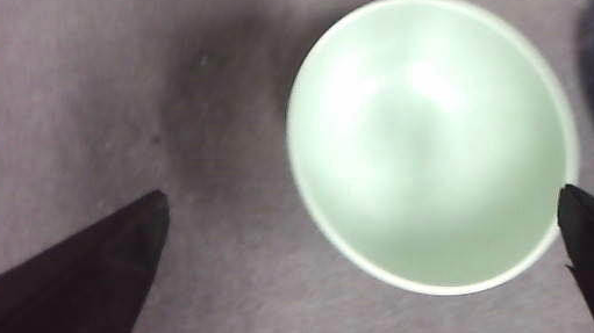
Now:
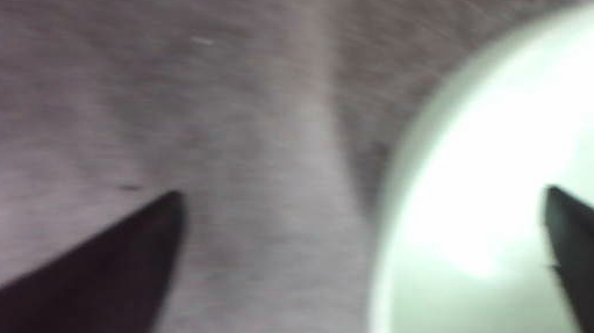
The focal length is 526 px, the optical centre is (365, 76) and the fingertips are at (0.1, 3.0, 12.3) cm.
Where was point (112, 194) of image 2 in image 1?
[146, 143]
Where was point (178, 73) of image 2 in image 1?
[187, 77]
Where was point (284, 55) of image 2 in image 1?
[247, 70]
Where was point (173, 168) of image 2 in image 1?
[182, 128]
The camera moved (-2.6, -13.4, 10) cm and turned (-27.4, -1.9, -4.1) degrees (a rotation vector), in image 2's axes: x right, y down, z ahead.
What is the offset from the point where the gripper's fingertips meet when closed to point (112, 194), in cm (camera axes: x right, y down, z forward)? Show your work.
In image 1: (146, 143)
Lens distortion: small
Corrected for the turn = (146, 143) rotated by (27.4, 1.9, 4.1) degrees = (158, -133)
Shift in y = -133 - 194 = -327 px
Pixels from centre = -133 - 76 = -209 px
Depth = (focal length × move down - pixels from centre × move ahead) / shift = (526 × (-13.4) - (-209) × 10) / (-327) = (-7048.4 - (-2090)) / (-327) = -4958.4 / (-327) = 15.2 cm
Right of the camera = (x - centre x) × depth / focal length = (112 - 365) × 15.2 / 526 = -7.3 cm
Down from the camera = (y - centre y) × depth / focal length = (194 - 76) × 15.2 / 526 = 3.4 cm
Offset = (right, down, depth) - fingertips = (-7.3, 3.4, 15.2) - (0.1, 3.0, 12.3) = (-7.4, 0.4, 2.9) cm
Is that point where the fingertips would close? no
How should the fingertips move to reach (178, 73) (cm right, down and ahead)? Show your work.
In image 1: (187, 77)
Lens distortion: small
Corrected for the turn = (187, 77) rotated by (27.4, 1.9, 4.1) degrees = (195, -208)
Shift in y = -208 - 73 = -281 px
Pixels from centre = -208 - 76 = -284 px
Depth = (focal length × move down - pixels from centre × move ahead) / shift = (526 × (-13.4) - (-284) × 10) / (-281) = (-7048.4 - (-2840)) / (-281) = -4208.4 / (-281) = 15.0 cm
Right of the camera = (x - centre x) × depth / focal length = (178 - 365) × 15.0 / 526 = -5.3 cm
Down from the camera = (y - centre y) × depth / focal length = (73 - 76) × 15.0 / 526 = -0.1 cm
Offset = (right, down, depth) - fingertips = (-5.3, -0.1, 15.0) - (0.1, 3.0, 12.3) = (-5.4, -3.1, 2.7) cm
Is that point where the fingertips would close? no
